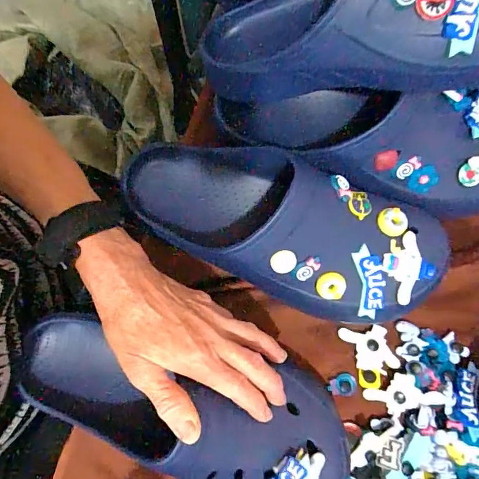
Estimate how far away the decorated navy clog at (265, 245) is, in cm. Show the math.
Edge pixels: (130, 162), (432, 290)
Actual size ≈ 29.9 cm
Size in pixels = sqrt((432 - 130)^2 + (290 - 162)^2) = 328 px
Focal length ≈ 400 px
Depth = focal length * actual size / size in pixels = 400 * 29.9 / 328 = 36.5 cm
